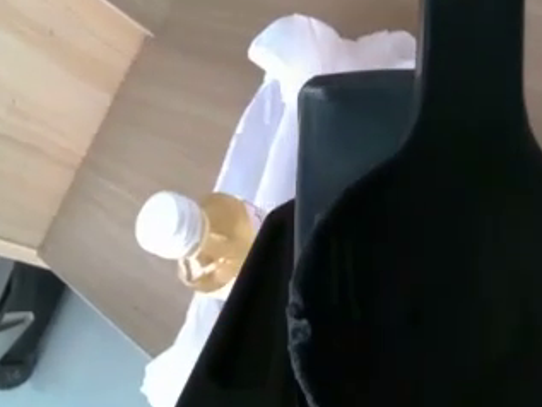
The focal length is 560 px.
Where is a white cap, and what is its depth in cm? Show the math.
Pixel: (168, 218)
Edge pixels: (160, 255), (180, 195)
Apparent size = √((180 - 160)² + (255 - 195)²) = 63 px
True size ≈ 3.9 cm
Distance = focal length · true size / apparent size = 560 · 3.9 / 63 = 34.7 cm
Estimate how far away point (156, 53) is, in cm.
70.3
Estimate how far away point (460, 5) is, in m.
0.068
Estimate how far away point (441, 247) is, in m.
0.065
